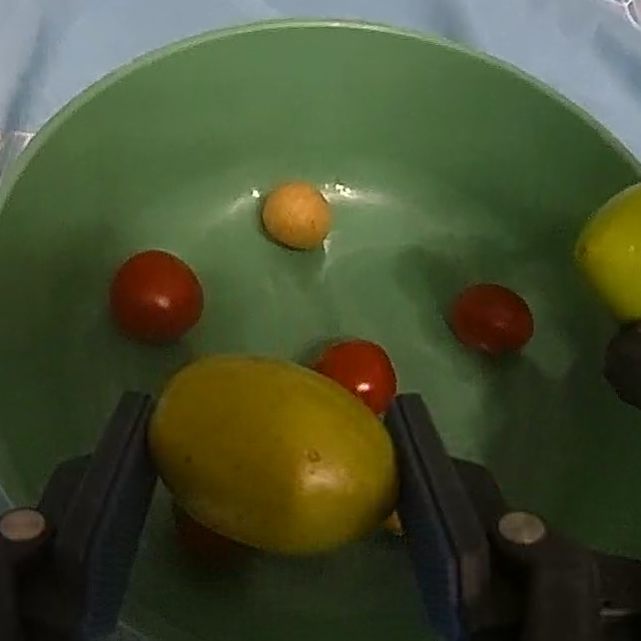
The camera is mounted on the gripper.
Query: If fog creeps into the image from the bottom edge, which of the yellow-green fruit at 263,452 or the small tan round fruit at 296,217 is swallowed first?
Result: the yellow-green fruit
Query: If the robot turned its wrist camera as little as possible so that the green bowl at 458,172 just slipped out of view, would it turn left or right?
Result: left
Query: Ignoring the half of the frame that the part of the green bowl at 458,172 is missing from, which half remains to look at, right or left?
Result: right
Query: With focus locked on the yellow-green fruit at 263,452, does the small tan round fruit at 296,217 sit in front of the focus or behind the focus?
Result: behind the focus
